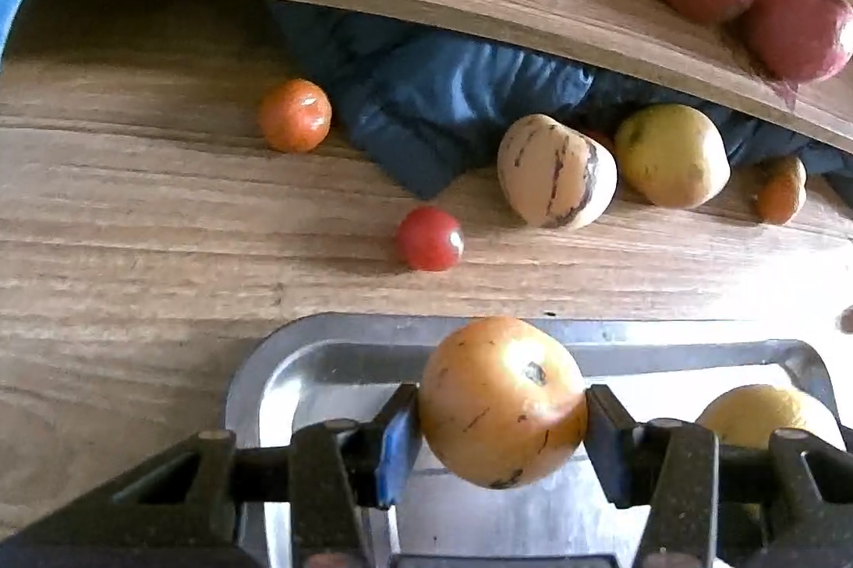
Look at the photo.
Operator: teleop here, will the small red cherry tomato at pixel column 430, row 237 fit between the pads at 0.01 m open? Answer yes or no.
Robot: no
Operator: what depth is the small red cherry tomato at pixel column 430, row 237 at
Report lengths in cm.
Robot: 21.2 cm
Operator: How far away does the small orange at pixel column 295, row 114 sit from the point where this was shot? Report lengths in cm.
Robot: 20.3 cm
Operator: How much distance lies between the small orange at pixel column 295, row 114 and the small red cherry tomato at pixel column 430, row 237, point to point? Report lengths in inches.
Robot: 2.7 in
